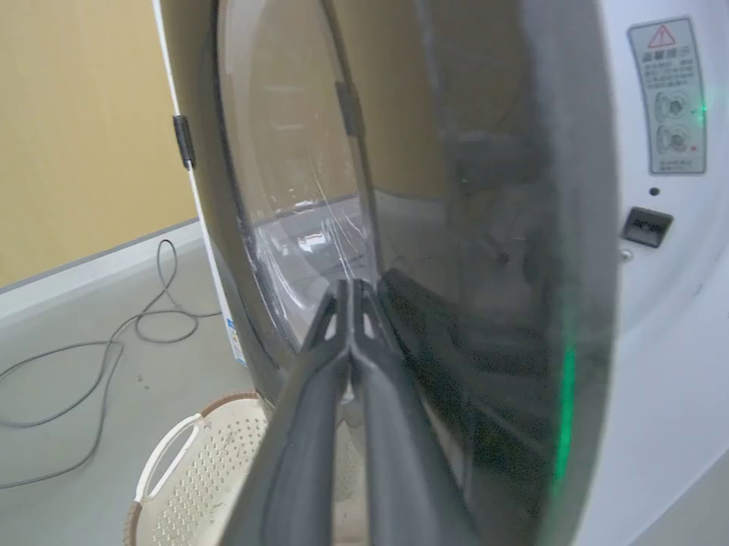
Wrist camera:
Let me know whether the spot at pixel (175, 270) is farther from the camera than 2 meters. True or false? false
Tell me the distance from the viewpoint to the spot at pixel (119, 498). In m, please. 0.525 meters
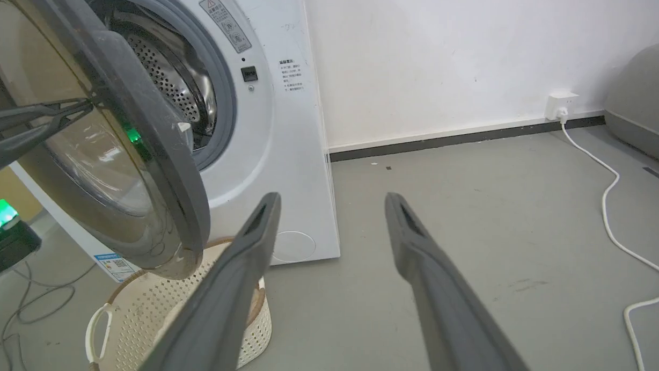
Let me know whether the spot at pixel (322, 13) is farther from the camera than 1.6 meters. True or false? false
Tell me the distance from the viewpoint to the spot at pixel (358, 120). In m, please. 0.976 meters
